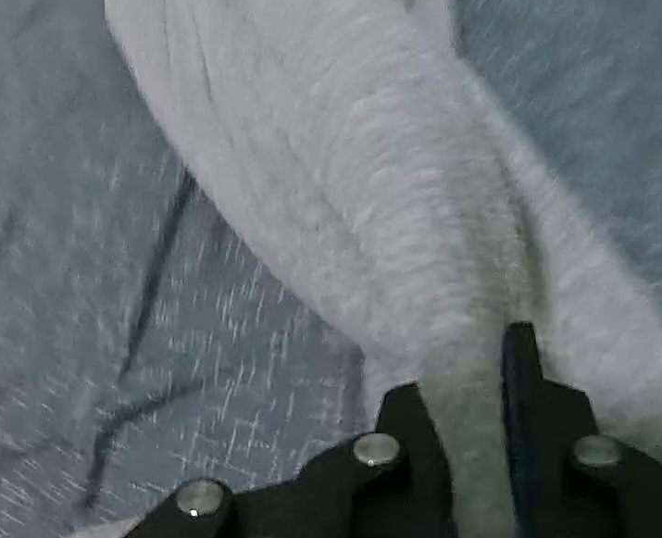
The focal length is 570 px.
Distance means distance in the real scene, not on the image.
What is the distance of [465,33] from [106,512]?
1.036ft

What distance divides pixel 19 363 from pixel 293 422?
0.153 m

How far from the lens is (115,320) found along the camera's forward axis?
263 mm

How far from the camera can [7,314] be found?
0.908 ft

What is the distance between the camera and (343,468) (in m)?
0.085

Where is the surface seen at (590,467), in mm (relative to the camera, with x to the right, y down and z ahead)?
(36, 31, 75)

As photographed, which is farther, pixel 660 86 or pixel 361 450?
pixel 660 86

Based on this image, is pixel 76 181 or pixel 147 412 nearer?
pixel 147 412

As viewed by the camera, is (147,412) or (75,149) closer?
(147,412)

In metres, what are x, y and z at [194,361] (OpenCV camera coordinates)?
(-0.063, 0.042, 0.250)

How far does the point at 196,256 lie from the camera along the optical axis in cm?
26.9

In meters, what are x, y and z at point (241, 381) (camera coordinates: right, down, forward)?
(-0.040, 0.049, 0.243)

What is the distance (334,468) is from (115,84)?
1.033 ft

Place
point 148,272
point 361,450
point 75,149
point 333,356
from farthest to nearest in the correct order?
point 75,149 > point 148,272 > point 333,356 > point 361,450

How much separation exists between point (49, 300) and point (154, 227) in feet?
0.236

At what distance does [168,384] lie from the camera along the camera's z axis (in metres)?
0.248

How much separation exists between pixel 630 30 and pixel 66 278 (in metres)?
0.350

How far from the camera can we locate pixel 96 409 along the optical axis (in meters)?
0.248

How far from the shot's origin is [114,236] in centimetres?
28.2

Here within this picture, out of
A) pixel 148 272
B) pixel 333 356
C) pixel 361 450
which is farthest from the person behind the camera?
pixel 148 272

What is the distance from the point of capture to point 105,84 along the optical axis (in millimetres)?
331

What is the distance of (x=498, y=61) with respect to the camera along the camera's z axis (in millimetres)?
286
